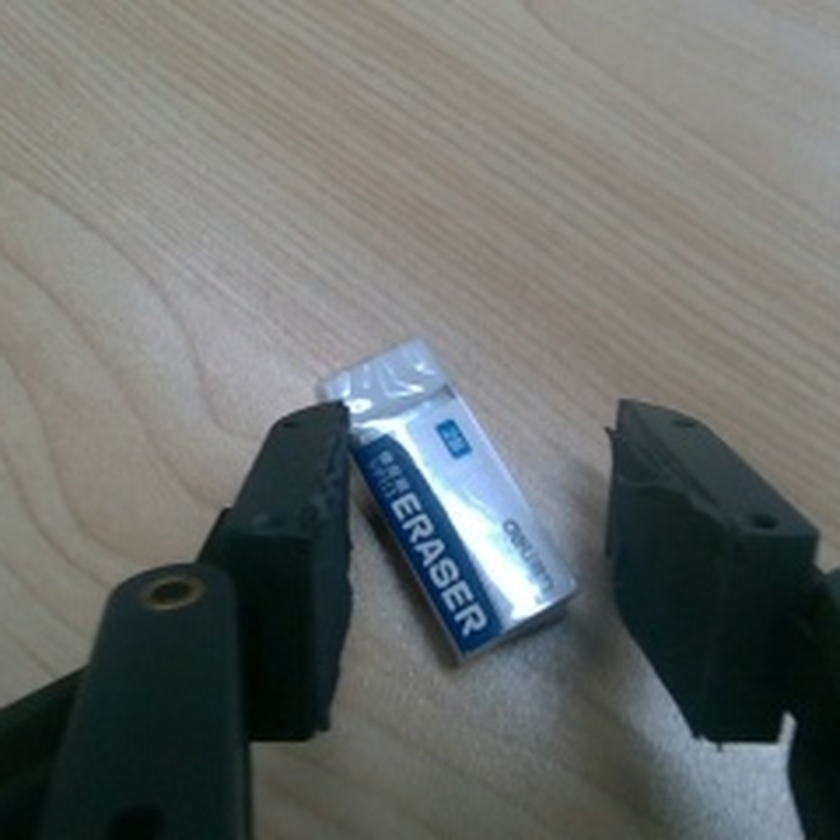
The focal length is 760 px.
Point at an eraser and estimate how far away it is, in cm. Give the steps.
Location: (449, 502)
Opposite edges: (372, 357), (521, 631)
Size in pixels = √((521 - 372)² + (631 - 357)²) = 312 px
Actual size ≈ 4.5 cm
Depth = focal length × actual size / size in pixels = 760 × 4.5 / 312 = 11.0 cm
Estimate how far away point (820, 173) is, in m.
0.14
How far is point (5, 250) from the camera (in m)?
0.13
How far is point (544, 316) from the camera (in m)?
0.13
